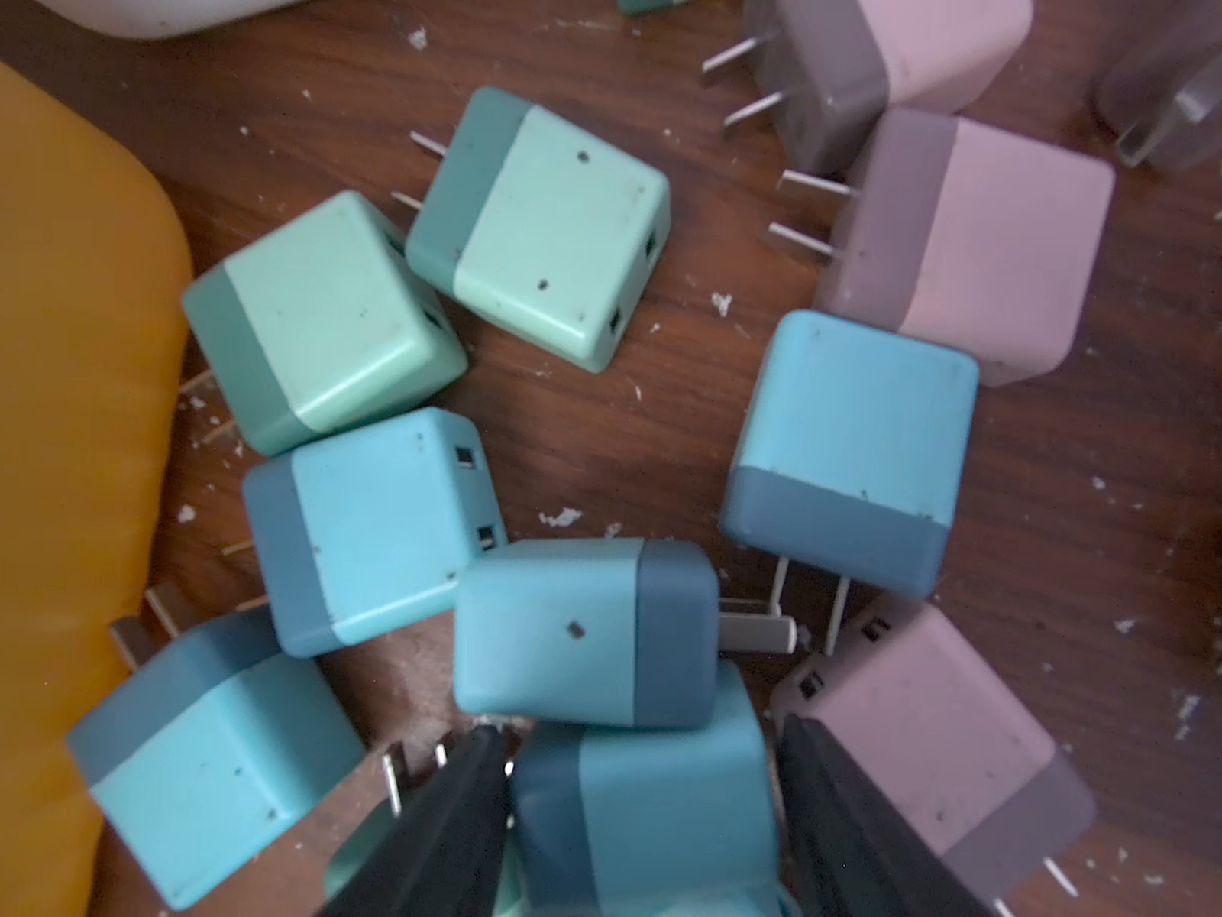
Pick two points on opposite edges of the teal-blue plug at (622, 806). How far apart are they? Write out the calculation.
Real span ≈ 4.5 cm
Edges: (511, 822), (770, 787)
Apparent span = √((770 − 511)² + (822 − 787)²) = 261 px
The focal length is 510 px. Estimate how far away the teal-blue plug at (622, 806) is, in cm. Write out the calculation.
Distance from the camera = focal length × real span / apparent span = 510 × 4.5 / 261 = 8.8 cm
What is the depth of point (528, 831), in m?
0.088
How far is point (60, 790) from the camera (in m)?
0.121
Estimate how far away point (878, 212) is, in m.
0.111
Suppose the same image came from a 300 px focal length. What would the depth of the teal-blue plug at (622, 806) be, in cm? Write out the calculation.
Distance from the camera = focal length × real span / apparent span = 300 × 4.5 / 261 = 5.2 cm
